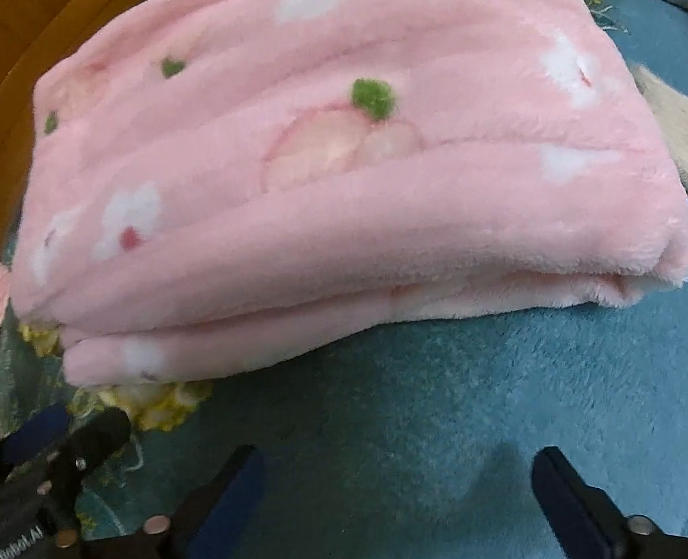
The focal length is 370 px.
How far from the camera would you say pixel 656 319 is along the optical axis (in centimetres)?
10.4

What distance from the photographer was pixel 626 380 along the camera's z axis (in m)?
0.100

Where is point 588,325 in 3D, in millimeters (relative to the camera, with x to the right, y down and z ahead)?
(88, 14, 111)

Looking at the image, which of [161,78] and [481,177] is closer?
[481,177]

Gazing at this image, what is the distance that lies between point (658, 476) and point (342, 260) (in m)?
0.142

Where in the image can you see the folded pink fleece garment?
[329,138]

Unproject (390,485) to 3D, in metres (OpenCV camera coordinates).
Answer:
(0.015, 0.072, 0.113)

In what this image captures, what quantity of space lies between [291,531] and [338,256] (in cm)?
11.0

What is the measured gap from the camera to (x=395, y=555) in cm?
10.4

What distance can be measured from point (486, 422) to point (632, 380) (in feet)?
0.198

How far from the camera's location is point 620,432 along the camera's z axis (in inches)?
3.76

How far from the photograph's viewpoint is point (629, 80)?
0.072 m

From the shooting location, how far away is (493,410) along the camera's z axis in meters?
0.111

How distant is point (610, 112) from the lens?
6.7 centimetres

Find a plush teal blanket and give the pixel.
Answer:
[448,404]

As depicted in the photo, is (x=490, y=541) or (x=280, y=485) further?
(x=280, y=485)

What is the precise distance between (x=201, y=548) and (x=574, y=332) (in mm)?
134

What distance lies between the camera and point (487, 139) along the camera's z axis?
0.234 feet
